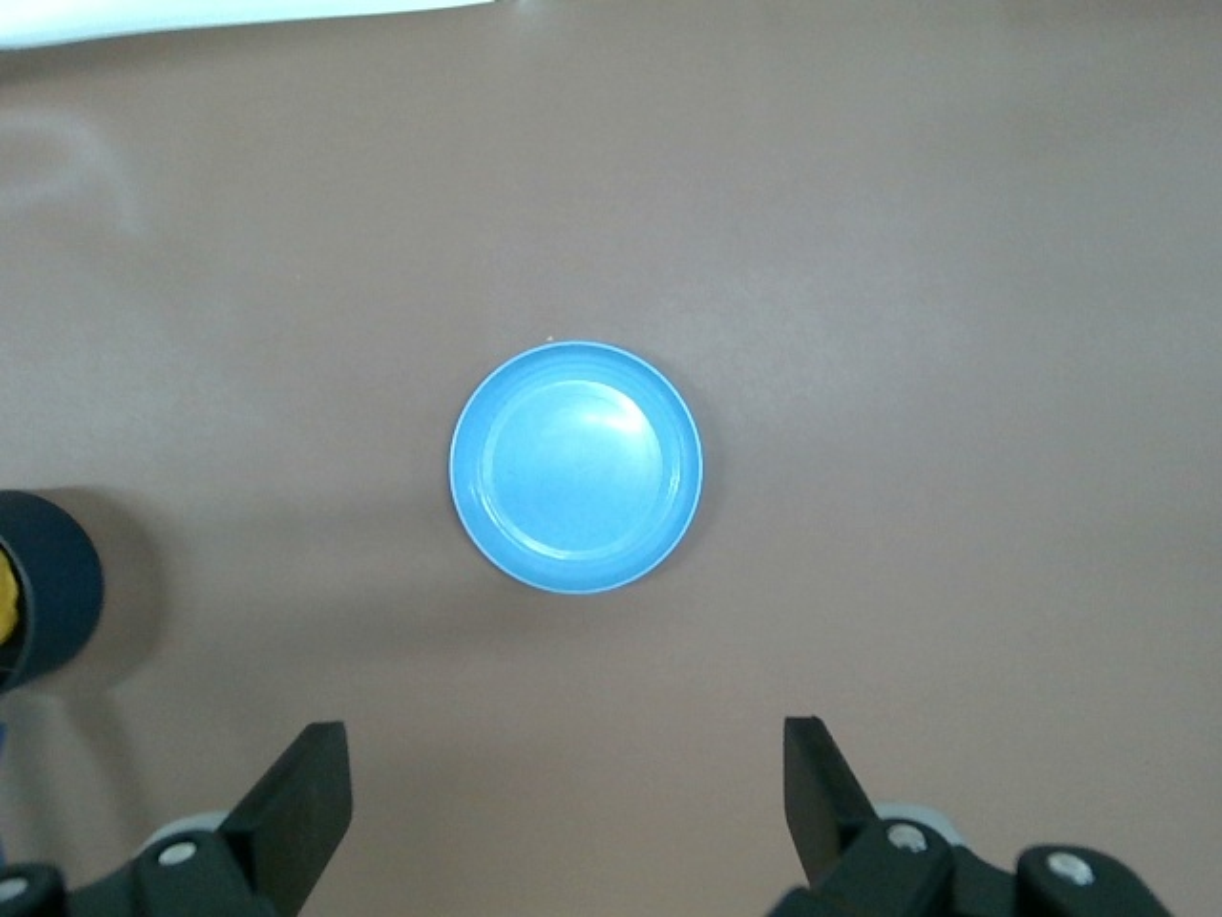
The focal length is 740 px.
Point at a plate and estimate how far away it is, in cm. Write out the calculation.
Location: (575, 449)
Endpoints: (576, 342), (576, 593)
Span in pixels = 593 − 342 = 251 px
True span ≈ 19.8 cm
Distance from the camera = focal length × true span ÷ span in pixels = 740 × 19.8 ÷ 251 = 58.4 cm
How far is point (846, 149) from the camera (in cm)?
57.7
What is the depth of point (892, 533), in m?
0.595
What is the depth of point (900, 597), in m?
0.598
